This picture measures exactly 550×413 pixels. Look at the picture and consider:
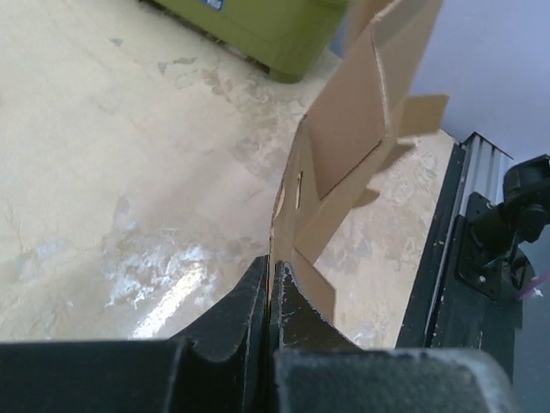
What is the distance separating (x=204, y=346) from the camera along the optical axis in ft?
0.23

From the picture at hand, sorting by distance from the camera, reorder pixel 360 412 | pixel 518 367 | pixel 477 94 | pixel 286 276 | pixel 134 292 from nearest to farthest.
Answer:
pixel 360 412
pixel 286 276
pixel 134 292
pixel 518 367
pixel 477 94

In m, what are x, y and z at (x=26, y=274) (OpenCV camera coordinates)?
(-0.212, 0.058, 0.333)

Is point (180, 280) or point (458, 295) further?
point (458, 295)

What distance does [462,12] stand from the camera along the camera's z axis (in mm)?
647

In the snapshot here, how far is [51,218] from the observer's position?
367 millimetres

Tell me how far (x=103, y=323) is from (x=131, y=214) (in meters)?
0.11

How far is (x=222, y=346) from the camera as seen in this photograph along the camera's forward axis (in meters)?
0.07

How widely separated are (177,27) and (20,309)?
47.1 cm

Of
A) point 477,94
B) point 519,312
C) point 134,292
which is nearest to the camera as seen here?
point 134,292

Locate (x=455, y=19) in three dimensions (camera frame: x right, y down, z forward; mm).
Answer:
(324, -336, 657)

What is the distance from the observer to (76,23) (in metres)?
0.53

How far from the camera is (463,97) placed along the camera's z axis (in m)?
0.73

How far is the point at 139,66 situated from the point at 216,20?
138mm

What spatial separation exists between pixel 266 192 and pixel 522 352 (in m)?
0.39

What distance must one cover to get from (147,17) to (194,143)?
0.26 meters

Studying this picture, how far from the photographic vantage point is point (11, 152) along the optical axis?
390 millimetres

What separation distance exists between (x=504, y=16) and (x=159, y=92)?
0.58 meters

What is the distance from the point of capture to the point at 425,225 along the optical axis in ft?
1.83

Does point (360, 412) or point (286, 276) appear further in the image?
point (286, 276)

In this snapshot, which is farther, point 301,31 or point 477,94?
point 477,94

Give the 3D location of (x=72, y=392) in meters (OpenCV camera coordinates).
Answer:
(-0.017, 0.015, 0.032)

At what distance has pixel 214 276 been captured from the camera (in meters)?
0.39
